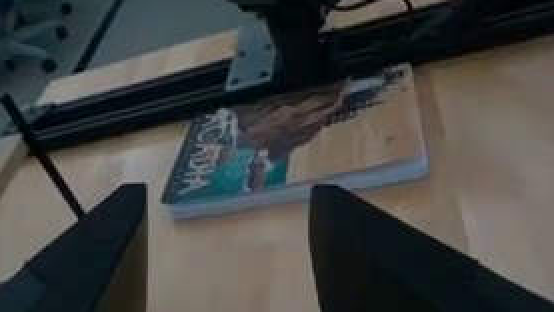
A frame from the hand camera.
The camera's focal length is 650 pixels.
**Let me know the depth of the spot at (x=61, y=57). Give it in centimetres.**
about 301.7 cm

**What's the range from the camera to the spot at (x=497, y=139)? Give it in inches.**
about 19.9 in

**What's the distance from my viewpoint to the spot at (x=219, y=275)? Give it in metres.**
about 0.485 m

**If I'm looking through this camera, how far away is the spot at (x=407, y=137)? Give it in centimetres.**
about 51.9 cm

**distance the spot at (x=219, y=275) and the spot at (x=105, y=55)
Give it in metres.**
about 2.526 m

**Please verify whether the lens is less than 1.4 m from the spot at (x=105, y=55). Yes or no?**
no

